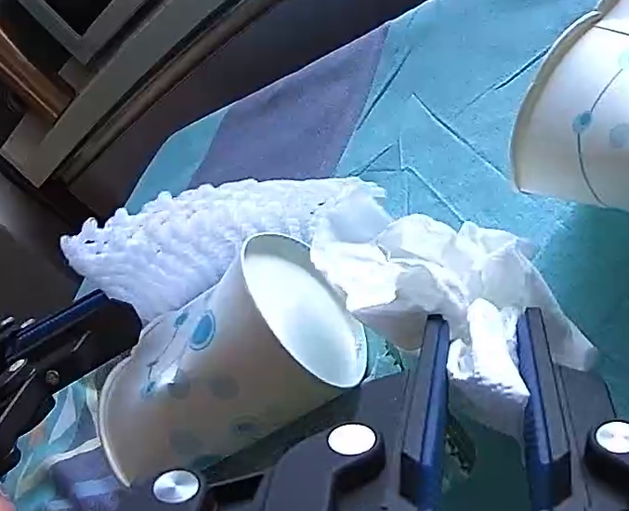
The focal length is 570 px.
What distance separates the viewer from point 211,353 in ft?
0.513

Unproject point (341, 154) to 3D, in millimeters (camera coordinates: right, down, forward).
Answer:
(12, -47, 268)

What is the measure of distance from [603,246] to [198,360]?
116mm

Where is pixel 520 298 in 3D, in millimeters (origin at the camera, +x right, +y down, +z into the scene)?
(46, 10, 122)

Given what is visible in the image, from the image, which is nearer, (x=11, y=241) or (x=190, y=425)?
(x=190, y=425)

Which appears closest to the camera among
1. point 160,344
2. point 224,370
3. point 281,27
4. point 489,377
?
point 489,377

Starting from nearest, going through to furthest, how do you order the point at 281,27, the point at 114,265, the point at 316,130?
the point at 114,265, the point at 316,130, the point at 281,27

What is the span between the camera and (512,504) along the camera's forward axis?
0.398 feet

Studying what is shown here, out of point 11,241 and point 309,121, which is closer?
point 309,121

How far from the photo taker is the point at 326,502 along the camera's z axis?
2.79 inches

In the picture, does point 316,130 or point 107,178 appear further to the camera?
point 107,178

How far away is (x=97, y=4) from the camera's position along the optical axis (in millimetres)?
796

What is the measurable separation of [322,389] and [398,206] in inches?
3.41

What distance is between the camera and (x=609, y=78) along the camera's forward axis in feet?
0.380

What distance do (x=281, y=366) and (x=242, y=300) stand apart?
0.020 m

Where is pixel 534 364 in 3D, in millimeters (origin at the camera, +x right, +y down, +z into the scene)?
(39, 20, 96)

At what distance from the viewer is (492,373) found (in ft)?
0.331

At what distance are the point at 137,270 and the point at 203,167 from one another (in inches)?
8.51

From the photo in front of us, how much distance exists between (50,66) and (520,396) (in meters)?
0.867

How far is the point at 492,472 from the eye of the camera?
0.425 ft

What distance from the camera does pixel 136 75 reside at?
2.070 ft

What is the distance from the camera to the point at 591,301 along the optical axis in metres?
0.134
